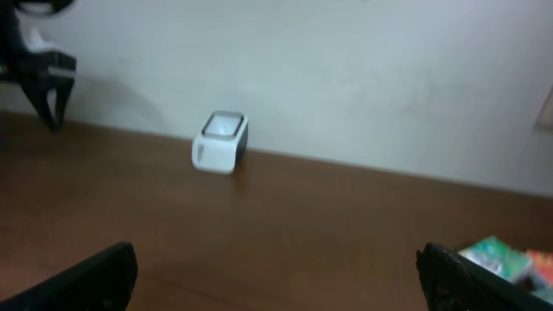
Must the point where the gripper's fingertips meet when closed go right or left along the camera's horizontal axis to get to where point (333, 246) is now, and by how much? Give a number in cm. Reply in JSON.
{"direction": "right", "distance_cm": 8.1}

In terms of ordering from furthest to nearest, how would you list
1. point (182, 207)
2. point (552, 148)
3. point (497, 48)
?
point (552, 148) > point (497, 48) > point (182, 207)

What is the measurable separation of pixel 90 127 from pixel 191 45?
1.213 ft

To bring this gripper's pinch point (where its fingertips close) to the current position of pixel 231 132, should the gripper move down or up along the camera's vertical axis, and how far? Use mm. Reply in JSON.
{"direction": "up", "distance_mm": 78}

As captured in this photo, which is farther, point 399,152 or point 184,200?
point 399,152

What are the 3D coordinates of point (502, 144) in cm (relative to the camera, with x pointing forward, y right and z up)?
(53.2, 43.8, 1.9)

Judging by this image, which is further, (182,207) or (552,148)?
(552,148)

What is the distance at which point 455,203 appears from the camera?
19.74 inches

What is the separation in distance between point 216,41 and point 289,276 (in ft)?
1.603

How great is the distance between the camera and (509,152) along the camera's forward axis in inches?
21.03

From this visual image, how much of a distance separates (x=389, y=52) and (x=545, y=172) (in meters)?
0.379

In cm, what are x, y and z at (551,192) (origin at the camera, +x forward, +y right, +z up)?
(54.4, 54.3, -7.4)

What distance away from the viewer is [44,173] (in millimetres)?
509

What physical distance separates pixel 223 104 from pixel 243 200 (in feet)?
0.886

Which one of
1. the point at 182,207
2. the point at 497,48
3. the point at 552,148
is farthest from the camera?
the point at 552,148

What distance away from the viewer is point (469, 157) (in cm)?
55.6

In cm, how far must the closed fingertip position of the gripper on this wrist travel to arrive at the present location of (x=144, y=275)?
28.7

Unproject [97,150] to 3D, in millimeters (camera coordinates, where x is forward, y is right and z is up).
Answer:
(606, -385, 8)

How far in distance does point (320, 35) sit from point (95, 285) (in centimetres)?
55.2

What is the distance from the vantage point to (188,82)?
64.8 centimetres

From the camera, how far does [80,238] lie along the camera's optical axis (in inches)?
14.29

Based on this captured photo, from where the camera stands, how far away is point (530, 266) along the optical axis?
0.328 metres

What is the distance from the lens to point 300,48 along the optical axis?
1.832 feet

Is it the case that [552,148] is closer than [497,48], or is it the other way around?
[497,48]

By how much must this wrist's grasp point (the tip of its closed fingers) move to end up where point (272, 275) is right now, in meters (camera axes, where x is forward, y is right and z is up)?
(0.236, -0.001, -0.108)

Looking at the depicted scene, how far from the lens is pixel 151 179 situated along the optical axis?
514 mm

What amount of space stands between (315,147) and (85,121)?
0.636 meters
